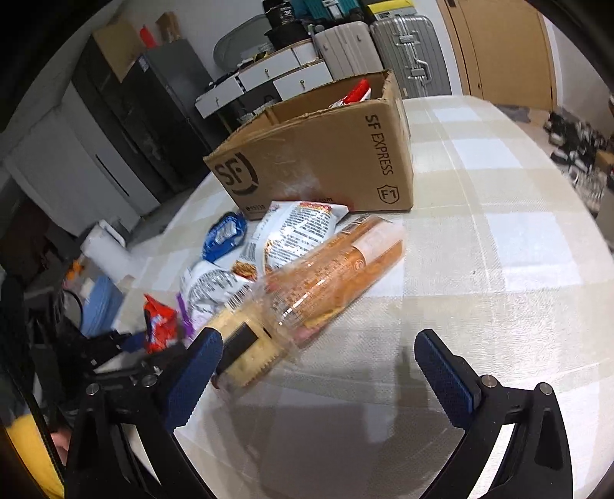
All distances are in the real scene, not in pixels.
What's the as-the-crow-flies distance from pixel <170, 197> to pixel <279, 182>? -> 304.7 centimetres
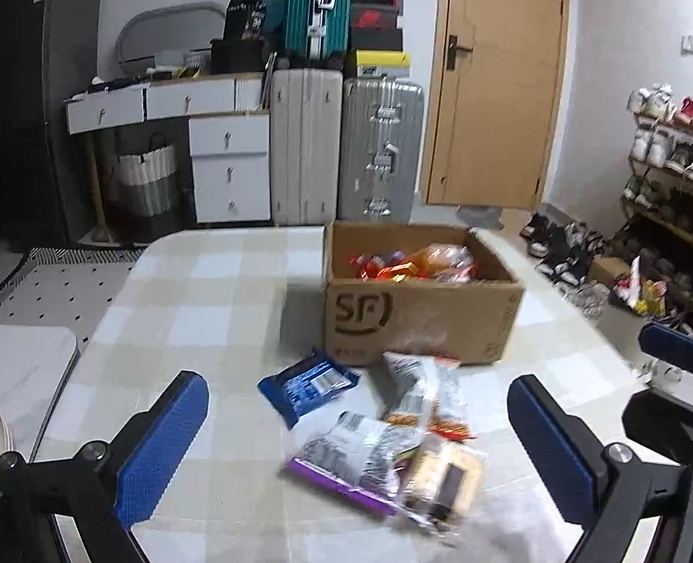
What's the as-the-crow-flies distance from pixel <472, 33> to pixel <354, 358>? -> 226.8 centimetres
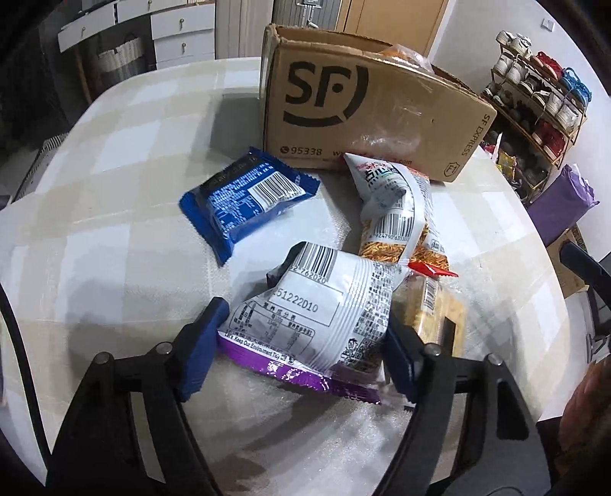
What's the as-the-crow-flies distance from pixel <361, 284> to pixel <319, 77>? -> 12.4 centimetres
